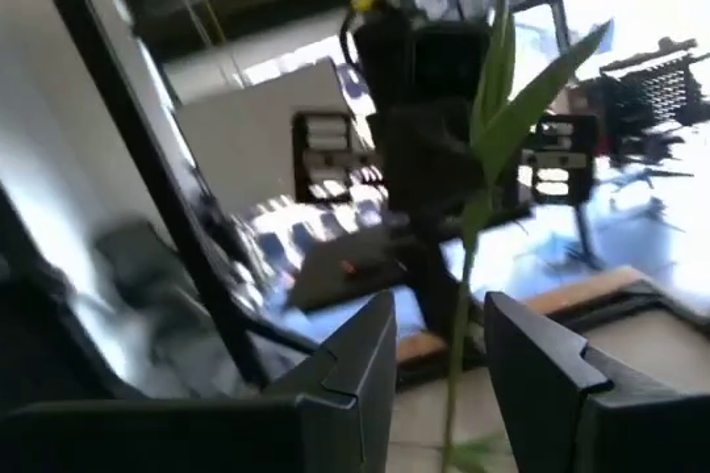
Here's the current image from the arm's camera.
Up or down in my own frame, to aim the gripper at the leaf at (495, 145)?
up
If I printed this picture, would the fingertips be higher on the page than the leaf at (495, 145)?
no
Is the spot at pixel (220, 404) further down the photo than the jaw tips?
yes
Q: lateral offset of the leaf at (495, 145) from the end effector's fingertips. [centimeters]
right by 2.7
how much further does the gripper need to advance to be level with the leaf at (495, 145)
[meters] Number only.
0.090
